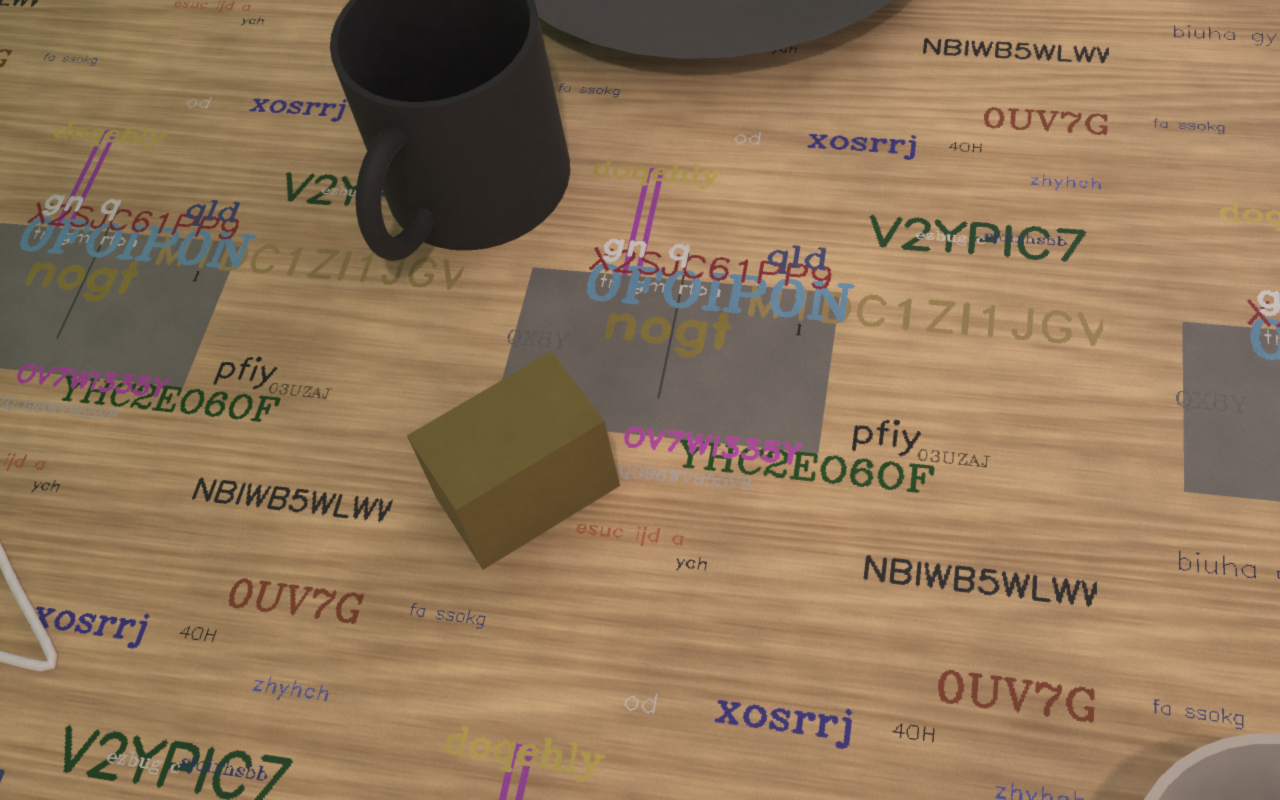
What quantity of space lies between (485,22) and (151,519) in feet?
0.828

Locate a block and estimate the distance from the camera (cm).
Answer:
(517, 459), 52.1 cm

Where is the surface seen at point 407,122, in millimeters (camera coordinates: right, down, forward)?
(-91, -109, 571)

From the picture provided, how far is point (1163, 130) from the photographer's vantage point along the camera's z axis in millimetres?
632

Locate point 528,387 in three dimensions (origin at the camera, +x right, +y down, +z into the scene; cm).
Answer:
(-4.1, -0.5, 53.7)

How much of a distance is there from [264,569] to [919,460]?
25.6 cm

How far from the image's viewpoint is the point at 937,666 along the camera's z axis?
1.687 ft

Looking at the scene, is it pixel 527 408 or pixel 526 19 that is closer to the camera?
pixel 527 408

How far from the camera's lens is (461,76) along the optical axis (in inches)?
26.03

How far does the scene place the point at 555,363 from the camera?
0.542 meters

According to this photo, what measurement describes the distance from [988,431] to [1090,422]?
39mm

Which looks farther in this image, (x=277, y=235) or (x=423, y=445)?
(x=277, y=235)

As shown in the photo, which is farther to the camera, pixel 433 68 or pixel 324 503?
pixel 433 68

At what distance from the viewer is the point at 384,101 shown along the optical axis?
22.29 inches

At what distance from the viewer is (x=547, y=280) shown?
24.58 inches

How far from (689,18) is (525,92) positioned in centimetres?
13.9

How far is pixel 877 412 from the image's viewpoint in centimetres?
57.2

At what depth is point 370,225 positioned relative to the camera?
1.888 feet
